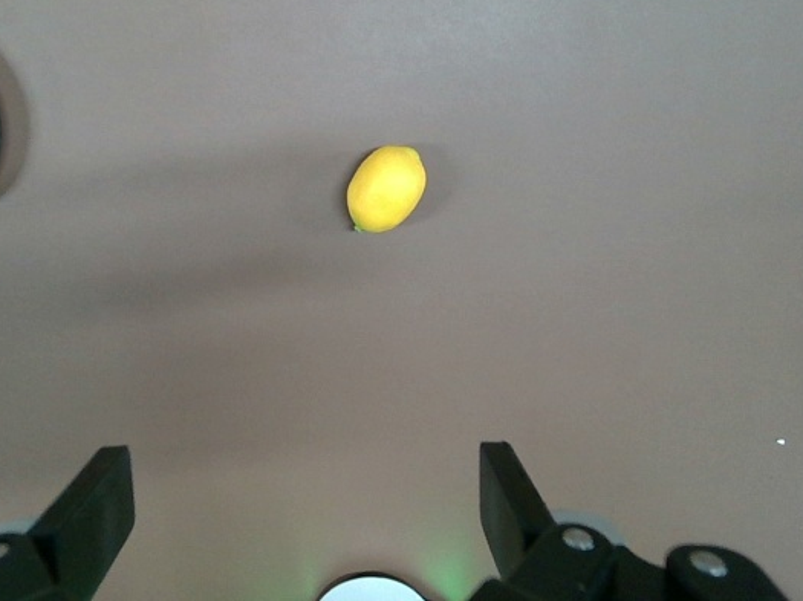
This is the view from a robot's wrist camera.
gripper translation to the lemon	4.7 cm right / 5.7 cm up / 36.3 cm forward
